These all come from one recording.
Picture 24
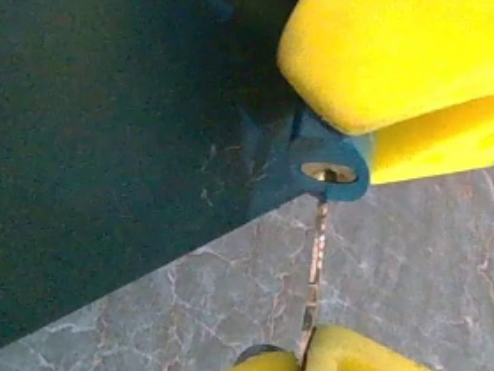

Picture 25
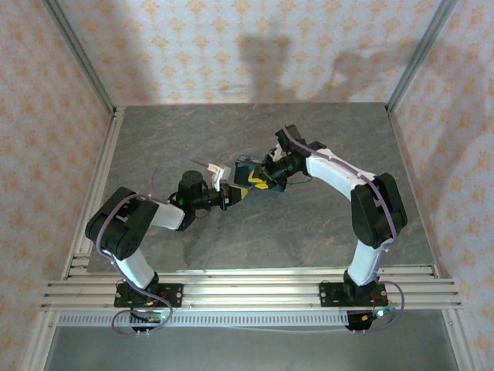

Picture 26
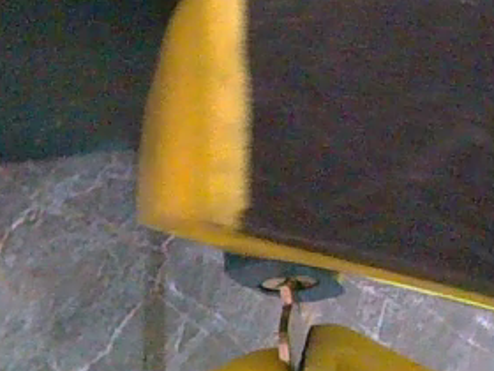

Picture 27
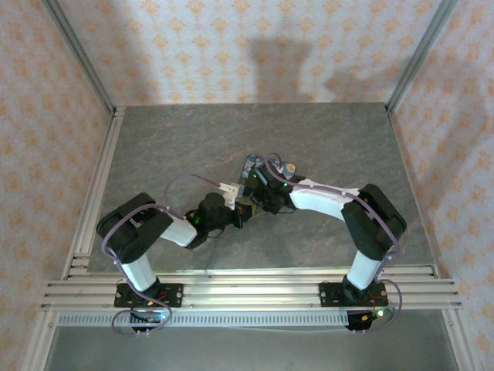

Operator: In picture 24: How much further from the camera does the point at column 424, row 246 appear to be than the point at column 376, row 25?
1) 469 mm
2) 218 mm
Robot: 2
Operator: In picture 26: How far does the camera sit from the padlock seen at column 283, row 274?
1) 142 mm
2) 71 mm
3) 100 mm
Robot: 3
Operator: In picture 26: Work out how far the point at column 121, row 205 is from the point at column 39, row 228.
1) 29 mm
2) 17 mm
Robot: 2
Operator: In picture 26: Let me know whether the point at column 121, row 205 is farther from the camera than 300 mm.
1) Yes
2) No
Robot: 2
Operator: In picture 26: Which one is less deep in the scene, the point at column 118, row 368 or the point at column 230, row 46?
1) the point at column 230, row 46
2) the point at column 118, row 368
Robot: 1
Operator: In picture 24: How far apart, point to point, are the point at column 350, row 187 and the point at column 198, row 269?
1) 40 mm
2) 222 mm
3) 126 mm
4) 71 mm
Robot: 3
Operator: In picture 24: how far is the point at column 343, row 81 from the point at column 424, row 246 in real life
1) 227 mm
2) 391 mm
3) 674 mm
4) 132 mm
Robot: 1
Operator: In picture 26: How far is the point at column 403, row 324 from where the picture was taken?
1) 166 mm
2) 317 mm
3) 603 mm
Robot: 1
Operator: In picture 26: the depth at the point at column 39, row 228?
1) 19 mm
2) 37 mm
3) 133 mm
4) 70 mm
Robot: 3
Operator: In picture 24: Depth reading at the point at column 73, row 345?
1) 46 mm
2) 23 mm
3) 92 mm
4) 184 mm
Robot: 4
